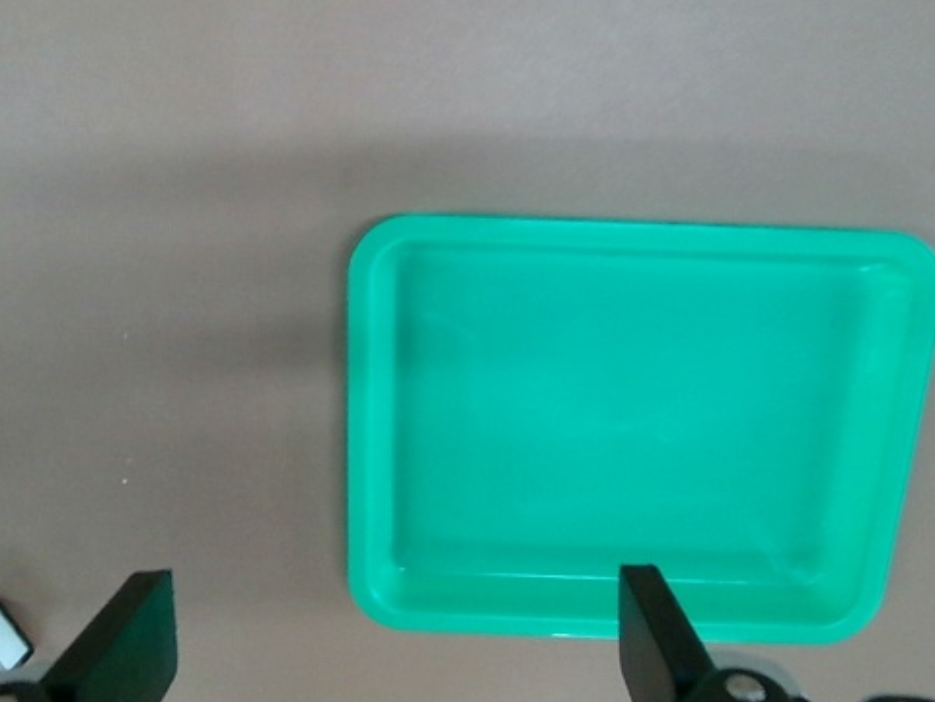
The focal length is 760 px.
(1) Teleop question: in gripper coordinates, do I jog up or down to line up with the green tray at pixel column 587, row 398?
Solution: Down.
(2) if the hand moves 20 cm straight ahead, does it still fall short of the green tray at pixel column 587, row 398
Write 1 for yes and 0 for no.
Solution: 1
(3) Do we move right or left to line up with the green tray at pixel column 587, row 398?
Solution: Right.
